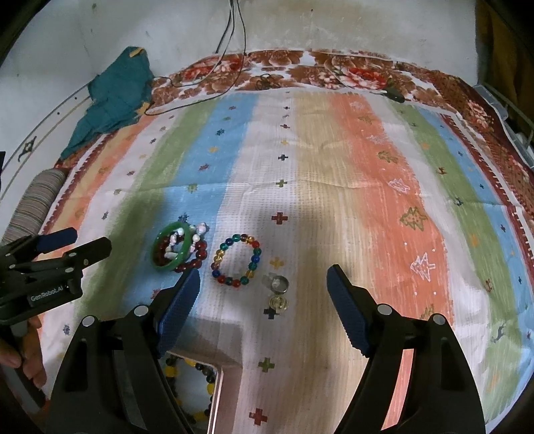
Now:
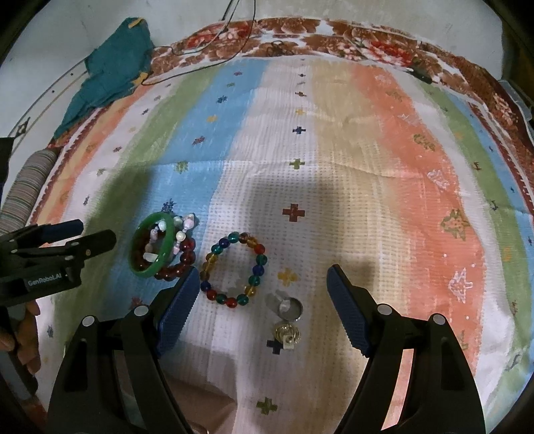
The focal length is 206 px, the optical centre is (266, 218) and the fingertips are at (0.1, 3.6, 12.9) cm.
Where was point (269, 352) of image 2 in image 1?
[266, 318]
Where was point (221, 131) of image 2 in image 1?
[222, 159]
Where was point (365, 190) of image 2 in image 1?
[333, 198]
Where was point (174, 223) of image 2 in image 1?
[189, 230]
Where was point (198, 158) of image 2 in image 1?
[205, 181]
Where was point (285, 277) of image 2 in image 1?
[275, 263]
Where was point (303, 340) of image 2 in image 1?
[291, 307]
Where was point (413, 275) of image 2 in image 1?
[376, 258]
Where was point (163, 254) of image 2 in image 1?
[181, 253]
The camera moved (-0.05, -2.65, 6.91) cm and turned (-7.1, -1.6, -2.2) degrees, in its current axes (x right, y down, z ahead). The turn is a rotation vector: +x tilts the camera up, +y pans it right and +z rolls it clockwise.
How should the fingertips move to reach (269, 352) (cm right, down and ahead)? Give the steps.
Match in image 1: (266, 318)
Lens distortion: too large to triangulate
Estimated depth ≈ 13.6 cm
Right of the camera ≈ 0.2 cm
Down from the camera ≈ 10.4 cm
Offset = (right, down, depth) − fingertips = (0.2, 10.4, 13.6) − (0.1, 3.6, 12.9) = (0.1, 6.8, 0.7) cm
Would closing now pinch that exact spot? no
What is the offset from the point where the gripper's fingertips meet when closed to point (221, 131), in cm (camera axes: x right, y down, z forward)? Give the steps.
Match in image 1: (222, 159)
Lens distortion: small
Corrected for the turn = (222, 159) rotated by (7.1, 1.6, 2.2) degrees = (229, 129)
Shift in x = 229 − 221 = 8 px, too small to triangulate
Estimated depth ≈ 27.3 cm
Right of the camera ≈ -6.5 cm
Down from the camera ≈ -12.6 cm
Offset = (right, down, depth) − fingertips = (-6.5, -12.6, 27.3) − (0.1, 3.6, 12.9) = (-6.6, -16.2, 14.4) cm
Would closing now pinch that exact spot? no
